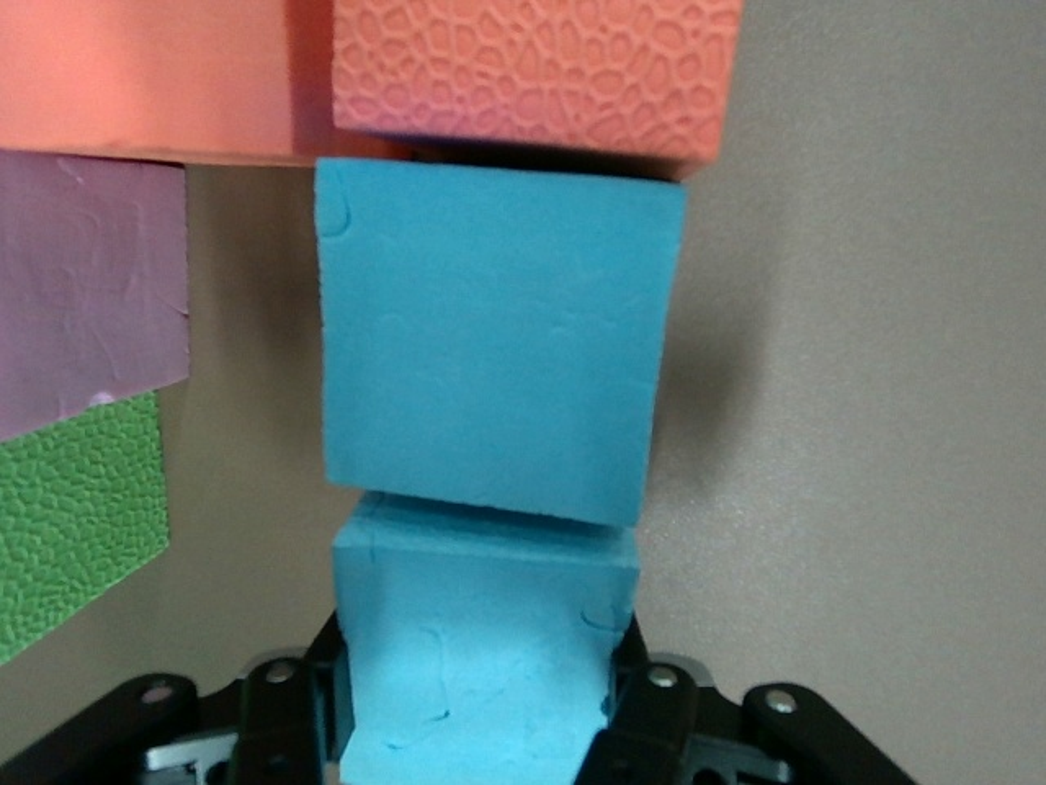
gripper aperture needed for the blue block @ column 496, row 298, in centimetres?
I'd estimate 5.7 centimetres.
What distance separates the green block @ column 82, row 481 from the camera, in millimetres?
The green block @ column 82, row 481 sits about 168 millimetres away.
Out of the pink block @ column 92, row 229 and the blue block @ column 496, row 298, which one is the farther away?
the pink block
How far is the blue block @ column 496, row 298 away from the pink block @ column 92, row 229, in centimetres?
They're about 10.5 centimetres apart.
